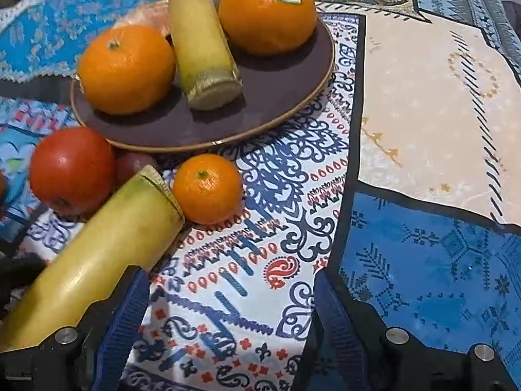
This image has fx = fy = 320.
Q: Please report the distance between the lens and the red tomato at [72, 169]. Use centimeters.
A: 14.4 cm
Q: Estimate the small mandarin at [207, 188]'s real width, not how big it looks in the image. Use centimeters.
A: 3.1 cm
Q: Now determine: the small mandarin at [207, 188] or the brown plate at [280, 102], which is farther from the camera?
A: The brown plate
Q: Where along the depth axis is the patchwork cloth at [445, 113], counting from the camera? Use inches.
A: 7.3 in
